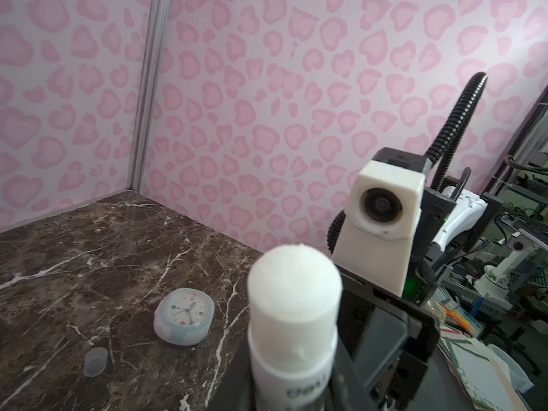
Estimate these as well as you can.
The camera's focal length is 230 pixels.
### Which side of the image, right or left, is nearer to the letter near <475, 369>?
right

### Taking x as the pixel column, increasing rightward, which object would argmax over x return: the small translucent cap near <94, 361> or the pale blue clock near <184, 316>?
the pale blue clock

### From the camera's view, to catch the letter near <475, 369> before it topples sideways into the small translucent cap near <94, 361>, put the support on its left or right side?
left

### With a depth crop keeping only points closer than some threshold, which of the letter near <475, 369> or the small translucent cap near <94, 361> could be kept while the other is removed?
the small translucent cap

